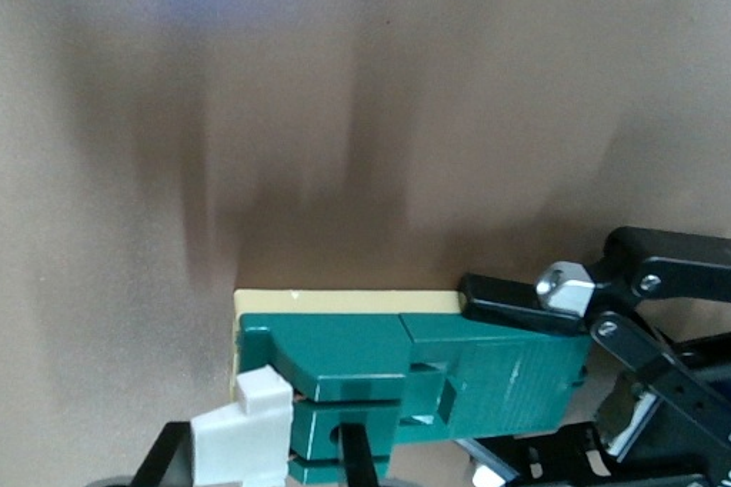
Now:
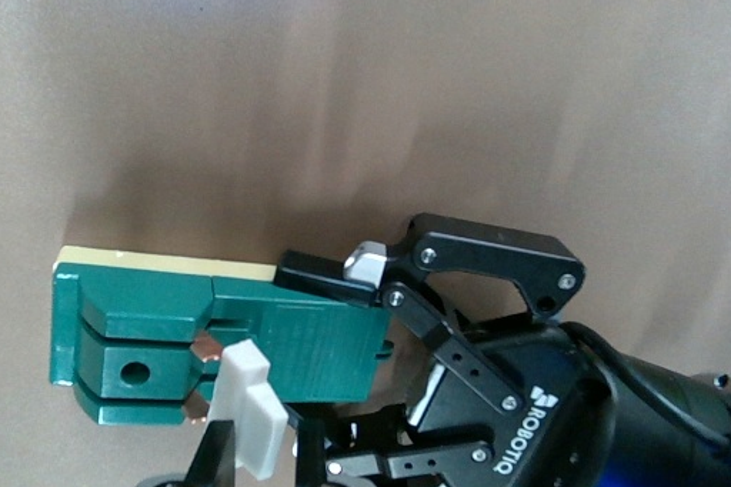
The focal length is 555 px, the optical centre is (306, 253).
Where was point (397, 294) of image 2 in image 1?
[609, 324]
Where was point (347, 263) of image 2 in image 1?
[541, 288]
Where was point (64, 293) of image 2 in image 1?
[253, 348]
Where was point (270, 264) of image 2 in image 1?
[450, 290]
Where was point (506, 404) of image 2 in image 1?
out of view
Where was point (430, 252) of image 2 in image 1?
[652, 278]
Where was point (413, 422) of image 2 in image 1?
[612, 451]
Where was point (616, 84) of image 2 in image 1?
out of view
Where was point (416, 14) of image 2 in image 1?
[626, 0]
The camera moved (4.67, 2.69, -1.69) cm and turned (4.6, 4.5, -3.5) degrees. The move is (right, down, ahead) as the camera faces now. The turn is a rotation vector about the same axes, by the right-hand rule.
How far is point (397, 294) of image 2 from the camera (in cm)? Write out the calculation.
Match in image 1: (609, 324)
Lens distortion: small
Without the rotation = (609, 324) rotated by (-4.6, -4.5, 3.5) degrees = (553, 383)
Parallax in x = 553 - 397 = 156 px
Pixels from centre = 553 - 306 = 247 px
Depth = (focal length * move right - pixels from centre * move ahead) / parallax = (555 * 4.67 - 247 * (-1.69)) / 156 = (2591.85 - (-417.43)) / 156 = 3009.28 / 156 = 19.3 cm
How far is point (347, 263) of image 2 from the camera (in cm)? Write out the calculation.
Match in image 1: (541, 288)
Lens distortion: small
Without the rotation = (541, 288) rotated by (-4.6, -4.5, 3.5) degrees = (489, 344)
Parallax in x = 489 - 347 = 142 px
Pixels from centre = 489 - 306 = 183 px
Depth = (focal length * move right - pixels from centre * move ahead) / parallax = (555 * 4.67 - 183 * (-1.69)) / 142 = (2591.85 - (-309.27)) / 142 = 2901.12 / 142 = 20.4 cm
